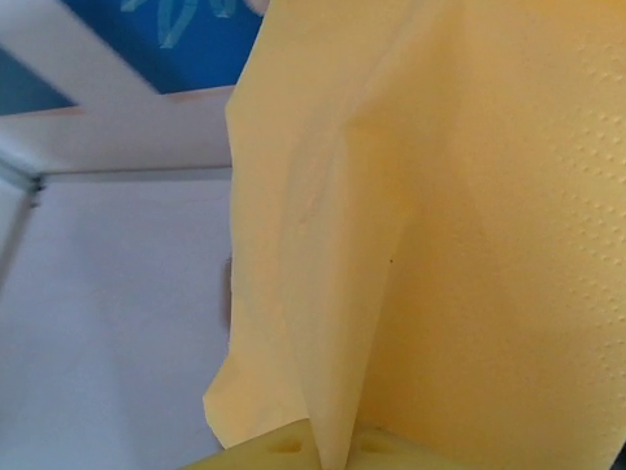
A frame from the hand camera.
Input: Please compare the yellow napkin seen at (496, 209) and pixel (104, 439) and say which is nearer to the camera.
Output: The yellow napkin seen at (496, 209)
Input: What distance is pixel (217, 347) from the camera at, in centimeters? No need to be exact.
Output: 55 cm
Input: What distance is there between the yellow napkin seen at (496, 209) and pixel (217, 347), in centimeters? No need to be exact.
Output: 49 cm
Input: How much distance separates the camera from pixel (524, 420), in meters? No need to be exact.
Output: 0.10 m
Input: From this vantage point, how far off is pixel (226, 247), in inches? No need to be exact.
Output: 24 in
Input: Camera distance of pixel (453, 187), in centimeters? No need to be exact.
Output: 10 cm
